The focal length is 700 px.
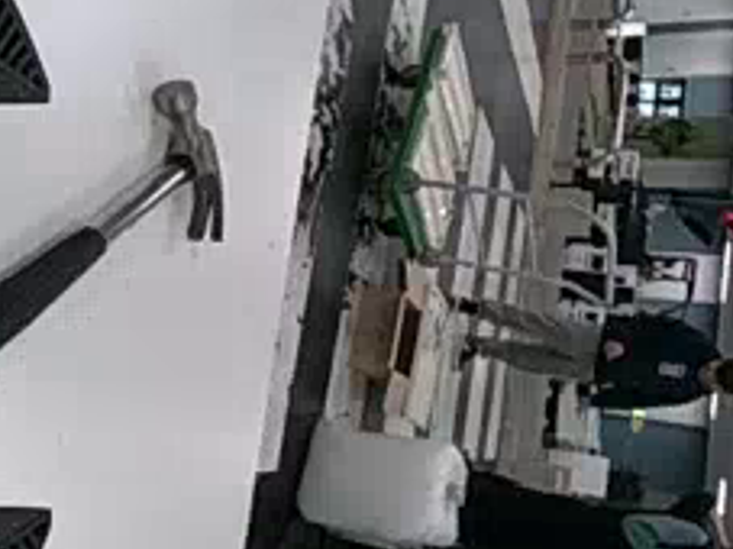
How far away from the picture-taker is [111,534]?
0.40 meters

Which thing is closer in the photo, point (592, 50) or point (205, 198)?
point (205, 198)

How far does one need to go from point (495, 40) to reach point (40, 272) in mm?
4886

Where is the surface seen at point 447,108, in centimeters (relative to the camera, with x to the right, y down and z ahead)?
(33.5, -70.6, 305.3)

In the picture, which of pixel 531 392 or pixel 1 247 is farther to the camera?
pixel 531 392

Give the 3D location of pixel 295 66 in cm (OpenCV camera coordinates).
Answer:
(-5.9, -17.0, 57.5)

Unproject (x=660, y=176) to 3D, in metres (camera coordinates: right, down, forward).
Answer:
(4.868, -1.635, 12.196)

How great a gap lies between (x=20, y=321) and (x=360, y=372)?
104.56 inches

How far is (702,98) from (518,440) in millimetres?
7576

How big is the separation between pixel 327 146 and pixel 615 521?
2.08 metres

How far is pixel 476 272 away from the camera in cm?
500.6

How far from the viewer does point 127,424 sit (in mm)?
407

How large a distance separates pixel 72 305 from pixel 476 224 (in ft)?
14.96

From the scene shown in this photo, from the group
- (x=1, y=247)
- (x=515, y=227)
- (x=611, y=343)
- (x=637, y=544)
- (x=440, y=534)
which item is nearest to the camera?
(x=1, y=247)

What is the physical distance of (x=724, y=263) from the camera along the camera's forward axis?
11840mm

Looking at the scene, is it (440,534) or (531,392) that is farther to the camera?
(531,392)

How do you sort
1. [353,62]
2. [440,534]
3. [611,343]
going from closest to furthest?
[440,534]
[353,62]
[611,343]

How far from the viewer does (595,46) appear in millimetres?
7242

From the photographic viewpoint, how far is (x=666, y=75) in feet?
40.24

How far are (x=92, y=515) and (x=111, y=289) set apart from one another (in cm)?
13.0

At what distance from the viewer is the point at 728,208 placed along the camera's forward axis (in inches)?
254.81

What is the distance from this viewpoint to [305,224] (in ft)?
7.63

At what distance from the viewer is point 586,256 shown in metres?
9.23
